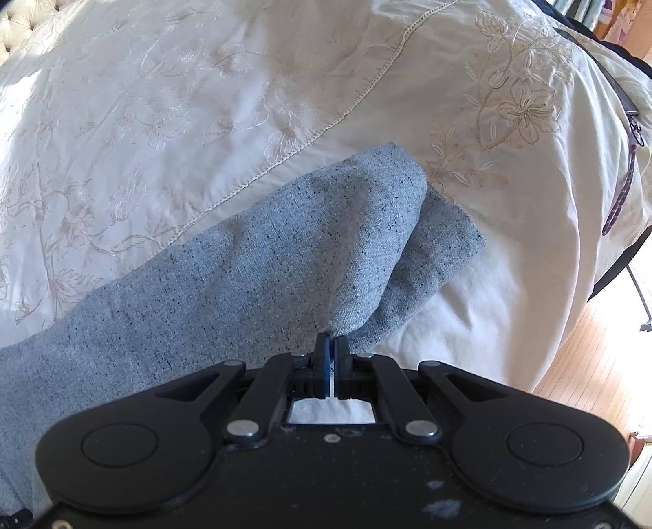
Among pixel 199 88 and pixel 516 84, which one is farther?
pixel 199 88

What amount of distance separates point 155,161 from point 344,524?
400 millimetres

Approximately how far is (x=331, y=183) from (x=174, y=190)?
0.193m

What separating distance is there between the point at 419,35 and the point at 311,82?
0.500 feet

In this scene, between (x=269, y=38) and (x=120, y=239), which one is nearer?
(x=120, y=239)

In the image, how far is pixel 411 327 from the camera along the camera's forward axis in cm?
25.7

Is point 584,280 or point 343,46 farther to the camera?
point 343,46

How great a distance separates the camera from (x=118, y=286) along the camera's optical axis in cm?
21.7

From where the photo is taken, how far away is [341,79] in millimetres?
332

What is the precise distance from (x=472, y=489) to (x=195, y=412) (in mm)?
58

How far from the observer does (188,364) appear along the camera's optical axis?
20.4 centimetres

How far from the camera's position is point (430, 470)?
0.142 ft

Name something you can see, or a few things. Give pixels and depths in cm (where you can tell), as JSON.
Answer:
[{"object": "wooden floor", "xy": [591, 366]}, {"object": "bedspread", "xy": [204, 102], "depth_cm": 33.8}, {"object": "purple cord", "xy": [620, 195]}]

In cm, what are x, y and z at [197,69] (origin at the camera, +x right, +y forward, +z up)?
(-21.2, 35.8, 30.3)

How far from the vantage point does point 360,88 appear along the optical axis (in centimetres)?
32.2

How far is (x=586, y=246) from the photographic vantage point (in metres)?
0.246

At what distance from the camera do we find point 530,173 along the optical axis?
0.245 m

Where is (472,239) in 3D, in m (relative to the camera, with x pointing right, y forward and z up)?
(0.121, 0.245, 0.023)
